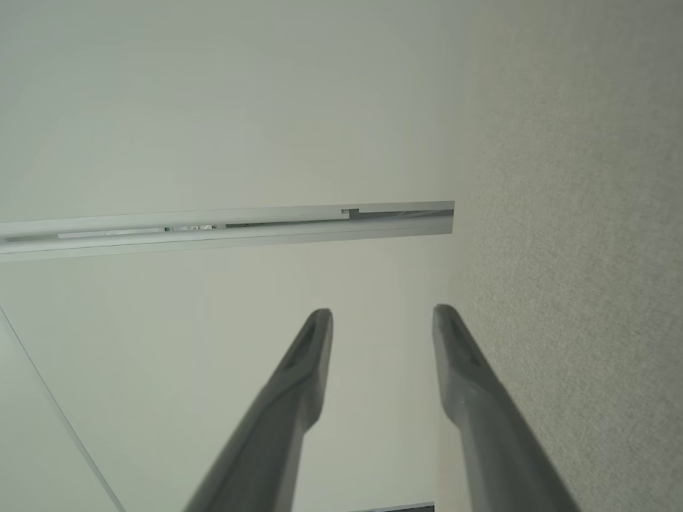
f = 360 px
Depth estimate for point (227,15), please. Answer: 56.6cm
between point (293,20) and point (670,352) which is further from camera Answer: point (293,20)
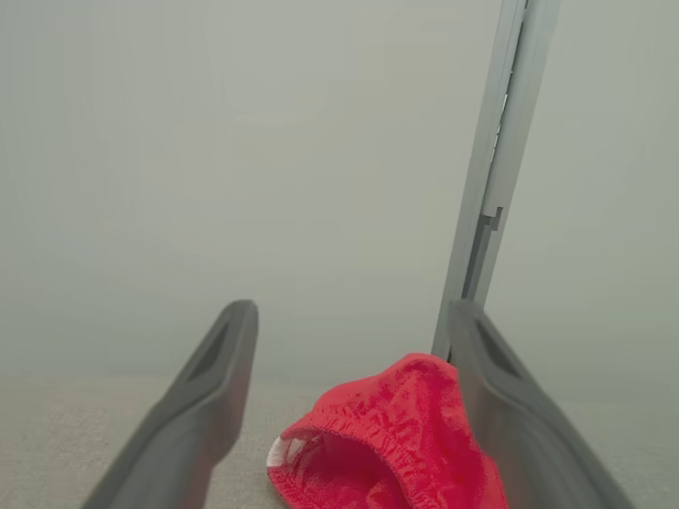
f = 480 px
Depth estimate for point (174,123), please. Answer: 58.8cm
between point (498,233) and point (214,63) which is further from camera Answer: point (498,233)
